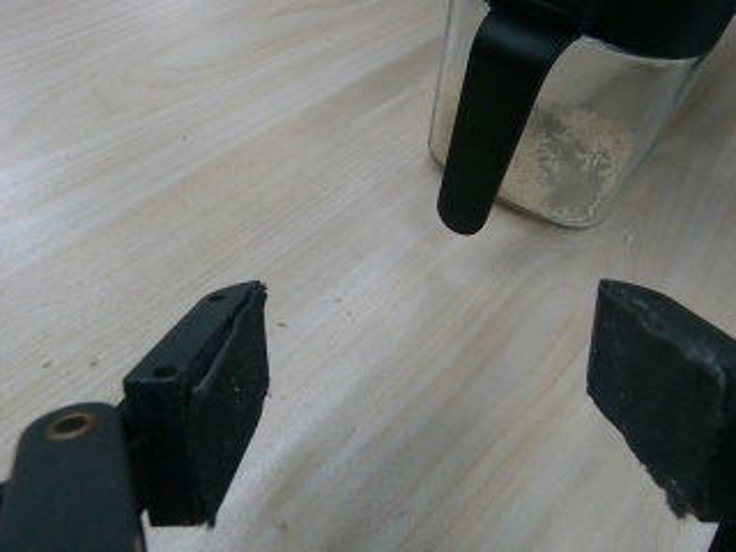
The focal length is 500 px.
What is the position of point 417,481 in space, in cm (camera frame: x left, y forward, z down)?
(-1.2, 12.3, 5.1)

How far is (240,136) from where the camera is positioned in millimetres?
197

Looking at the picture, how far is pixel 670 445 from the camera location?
7.3 cm

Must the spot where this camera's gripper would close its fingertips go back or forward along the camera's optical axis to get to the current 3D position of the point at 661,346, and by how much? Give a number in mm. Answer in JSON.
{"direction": "back", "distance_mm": 38}

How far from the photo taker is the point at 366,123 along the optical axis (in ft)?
0.67

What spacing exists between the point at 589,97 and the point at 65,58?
21.8cm

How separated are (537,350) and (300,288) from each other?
7.4 cm

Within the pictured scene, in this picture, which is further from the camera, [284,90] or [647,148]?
[284,90]

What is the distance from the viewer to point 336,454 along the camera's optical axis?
0.13 meters

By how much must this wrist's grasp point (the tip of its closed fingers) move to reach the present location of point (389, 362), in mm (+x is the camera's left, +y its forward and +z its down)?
(9, 30, 17)

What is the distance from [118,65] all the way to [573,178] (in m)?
0.20

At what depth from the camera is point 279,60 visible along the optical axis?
0.752ft

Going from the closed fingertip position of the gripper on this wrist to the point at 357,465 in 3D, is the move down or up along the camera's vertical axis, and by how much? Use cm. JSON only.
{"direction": "down", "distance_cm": 4.0}

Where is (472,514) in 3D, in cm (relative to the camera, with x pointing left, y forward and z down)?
(-2.5, 11.9, 5.8)

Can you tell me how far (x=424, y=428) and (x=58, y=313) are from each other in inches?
4.33

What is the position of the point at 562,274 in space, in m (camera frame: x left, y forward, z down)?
(-0.064, 0.162, 0.000)

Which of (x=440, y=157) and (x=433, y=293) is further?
(x=440, y=157)

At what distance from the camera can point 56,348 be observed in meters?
0.14

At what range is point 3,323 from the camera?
146 mm

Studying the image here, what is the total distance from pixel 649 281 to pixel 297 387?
0.390 feet

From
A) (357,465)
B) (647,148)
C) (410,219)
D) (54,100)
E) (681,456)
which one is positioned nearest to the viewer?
(681,456)

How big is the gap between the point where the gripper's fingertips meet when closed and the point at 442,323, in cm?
3.9

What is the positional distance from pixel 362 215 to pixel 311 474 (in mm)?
88

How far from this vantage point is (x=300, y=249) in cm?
16.5

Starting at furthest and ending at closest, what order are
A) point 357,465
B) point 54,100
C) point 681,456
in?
point 54,100 → point 357,465 → point 681,456

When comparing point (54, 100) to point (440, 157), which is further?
point (54, 100)

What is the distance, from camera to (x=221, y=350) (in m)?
0.08
